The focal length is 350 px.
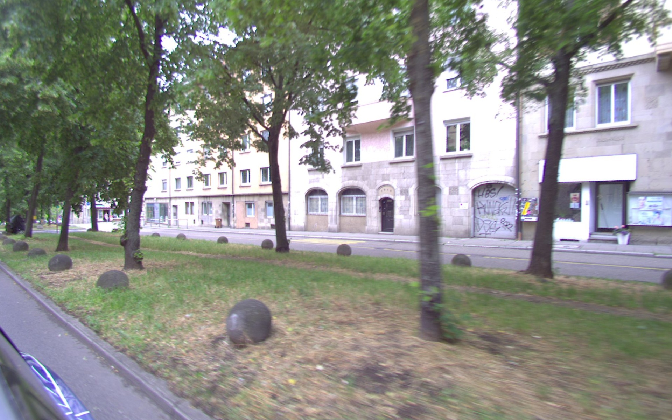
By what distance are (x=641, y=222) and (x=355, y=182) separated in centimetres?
1394

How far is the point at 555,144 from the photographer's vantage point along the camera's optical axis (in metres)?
15.2

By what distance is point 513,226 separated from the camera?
1663 cm

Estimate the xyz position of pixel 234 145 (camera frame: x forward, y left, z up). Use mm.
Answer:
(12840, 3533, 2279)

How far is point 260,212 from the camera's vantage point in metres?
29.4

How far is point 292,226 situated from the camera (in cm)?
2660

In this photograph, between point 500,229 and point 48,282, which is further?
point 500,229

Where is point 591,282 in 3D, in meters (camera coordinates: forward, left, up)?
(6.80, -5.08, -1.39)

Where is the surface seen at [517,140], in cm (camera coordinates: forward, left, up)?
(1604, -855, 305)

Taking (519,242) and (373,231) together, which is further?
(373,231)

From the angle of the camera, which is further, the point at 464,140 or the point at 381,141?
the point at 381,141

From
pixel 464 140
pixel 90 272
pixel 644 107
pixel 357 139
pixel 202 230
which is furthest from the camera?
pixel 202 230

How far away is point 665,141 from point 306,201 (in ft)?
63.5

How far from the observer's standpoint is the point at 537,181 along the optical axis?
1565cm

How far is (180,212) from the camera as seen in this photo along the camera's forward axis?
3999 cm

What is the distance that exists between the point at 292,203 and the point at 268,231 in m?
3.63

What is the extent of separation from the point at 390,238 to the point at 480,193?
5.08 meters

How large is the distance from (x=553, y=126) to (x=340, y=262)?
43.1 feet

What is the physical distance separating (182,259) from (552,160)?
50.1 feet

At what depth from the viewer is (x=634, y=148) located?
1347 cm

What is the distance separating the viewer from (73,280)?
7533 millimetres

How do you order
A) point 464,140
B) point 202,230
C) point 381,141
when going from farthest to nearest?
point 202,230 → point 381,141 → point 464,140

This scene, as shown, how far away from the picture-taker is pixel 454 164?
18.1 m
